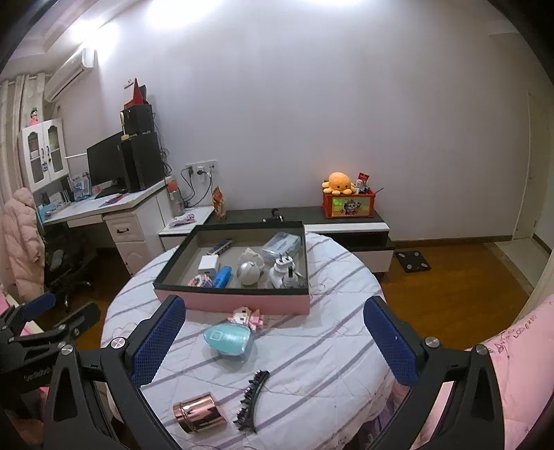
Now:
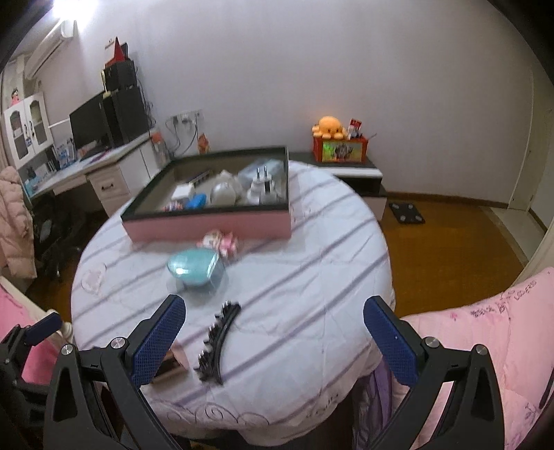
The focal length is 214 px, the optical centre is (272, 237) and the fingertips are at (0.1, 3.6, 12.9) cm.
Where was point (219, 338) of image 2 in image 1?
[253, 398]
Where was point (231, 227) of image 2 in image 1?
[258, 305]
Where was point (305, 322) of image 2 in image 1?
[322, 385]
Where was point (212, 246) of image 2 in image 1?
[243, 322]
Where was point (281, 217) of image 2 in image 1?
[302, 298]
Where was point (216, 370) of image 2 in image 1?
[251, 422]
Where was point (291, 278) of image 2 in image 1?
[310, 349]
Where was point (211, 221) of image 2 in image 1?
[240, 299]
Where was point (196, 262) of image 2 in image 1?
[231, 338]
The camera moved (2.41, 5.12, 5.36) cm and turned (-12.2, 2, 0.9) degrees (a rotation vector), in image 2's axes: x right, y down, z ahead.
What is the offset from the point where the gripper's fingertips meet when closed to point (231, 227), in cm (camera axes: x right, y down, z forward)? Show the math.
Match in image 1: (258, 305)
Lens distortion: too large to triangulate
Depth by eye: about 29.4 cm
Right of the camera = (x - centre x) * depth / focal length = (231 - 272) * 29.4 / 214 = -5.6 cm
Down from the camera = (y - centre y) * depth / focal length = (227 - 237) * 29.4 / 214 = -1.4 cm
From the fingertips = (right, down, depth) - fingertips = (-5.6, -1.4, 29.4) - (0.1, 3.6, 12.9) = (-5.7, -5.0, 16.5) cm
Would the fingertips close on that exact spot? no
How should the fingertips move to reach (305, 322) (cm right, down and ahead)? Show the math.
Match in image 1: (322, 385)
Lens distortion: too large to triangulate
Depth by eye: about 20.4 cm
Right of the camera: about 3.4 cm
Down from the camera: about 8.7 cm
From the fingertips = (right, down, depth) - fingertips = (3.4, 8.7, 20.4) - (0.1, 3.6, 12.9) = (3.3, 5.1, 7.5) cm
Would the fingertips close on that exact spot? no
